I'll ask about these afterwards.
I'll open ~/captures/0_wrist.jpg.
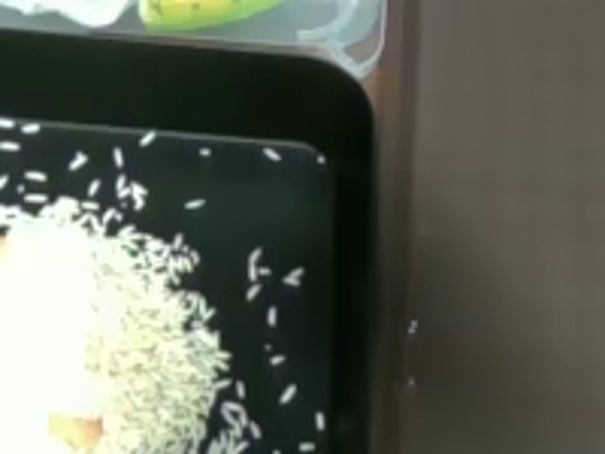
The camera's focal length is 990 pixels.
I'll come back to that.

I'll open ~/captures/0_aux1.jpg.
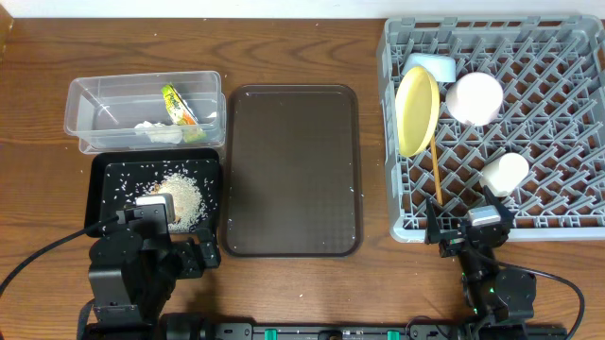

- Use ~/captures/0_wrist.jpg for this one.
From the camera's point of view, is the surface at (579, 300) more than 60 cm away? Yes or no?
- no
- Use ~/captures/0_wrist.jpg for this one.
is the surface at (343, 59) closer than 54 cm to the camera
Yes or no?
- yes
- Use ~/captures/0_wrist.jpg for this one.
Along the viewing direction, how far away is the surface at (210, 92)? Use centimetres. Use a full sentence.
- The distance between the camera and the surface at (210, 92) comes out to 35.9 cm.
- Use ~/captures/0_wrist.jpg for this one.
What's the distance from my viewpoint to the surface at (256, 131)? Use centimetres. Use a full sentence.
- The depth of the surface at (256, 131) is 37.2 cm.
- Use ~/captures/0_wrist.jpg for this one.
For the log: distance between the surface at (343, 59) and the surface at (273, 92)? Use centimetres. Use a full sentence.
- The surface at (273, 92) lies at a distance from the surface at (343, 59) of about 4.5 cm.
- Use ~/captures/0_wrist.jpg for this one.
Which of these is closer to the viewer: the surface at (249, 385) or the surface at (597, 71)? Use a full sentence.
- Looking at the surface at (249, 385) and the surface at (597, 71), the camera sits closer to the surface at (249, 385).
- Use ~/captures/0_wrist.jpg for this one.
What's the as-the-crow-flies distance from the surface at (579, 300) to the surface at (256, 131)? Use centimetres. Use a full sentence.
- distance from the surface at (579, 300) to the surface at (256, 131) is roughly 13.4 cm
